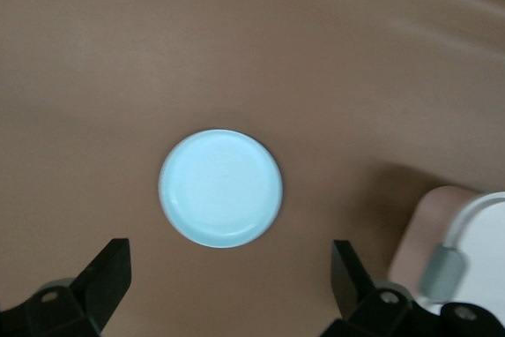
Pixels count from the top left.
Operator: Work out how far the gripper fingertips are from the white plate at column 220, row 183.
Robot: 37.6 cm
